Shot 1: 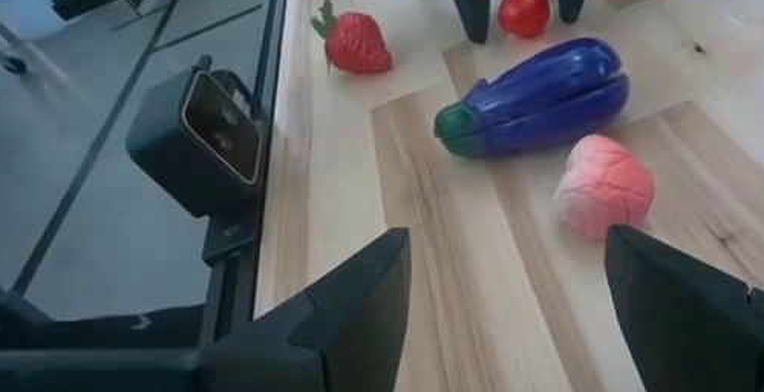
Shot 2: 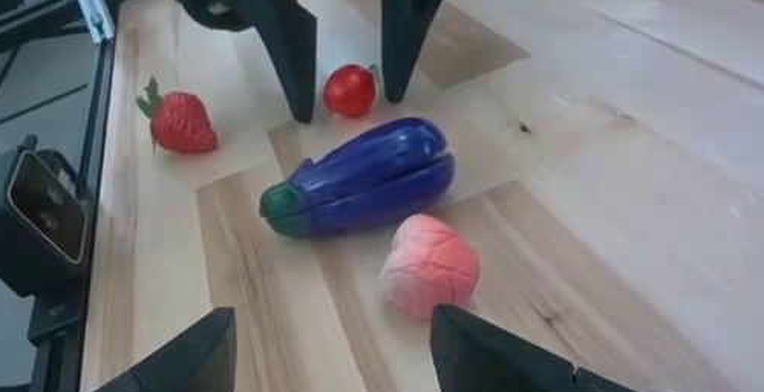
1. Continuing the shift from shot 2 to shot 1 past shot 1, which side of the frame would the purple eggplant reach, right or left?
right
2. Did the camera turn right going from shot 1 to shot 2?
yes
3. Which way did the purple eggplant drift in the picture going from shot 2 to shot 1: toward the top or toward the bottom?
toward the top
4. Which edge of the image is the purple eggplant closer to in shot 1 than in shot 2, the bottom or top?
top
